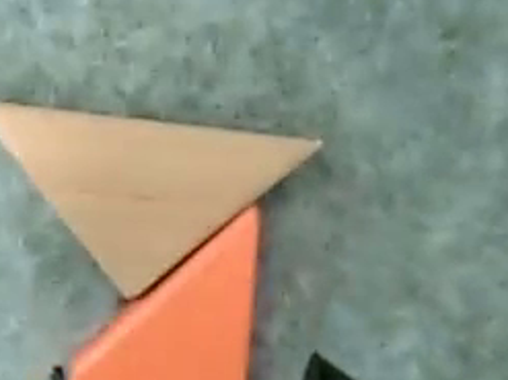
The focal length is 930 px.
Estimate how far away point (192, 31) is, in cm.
12.8
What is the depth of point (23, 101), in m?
0.129
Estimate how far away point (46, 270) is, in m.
0.132
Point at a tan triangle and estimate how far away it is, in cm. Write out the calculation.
Pixel: (140, 190)
Edges: (125, 294), (146, 121)
Apparent span = sqrt((146 - 125)^2 + (294 - 121)^2) = 174 px
Physical span ≈ 2.4 cm
Depth = focal length * physical span / apparent span = 930 * 2.4 / 174 = 12.8 cm
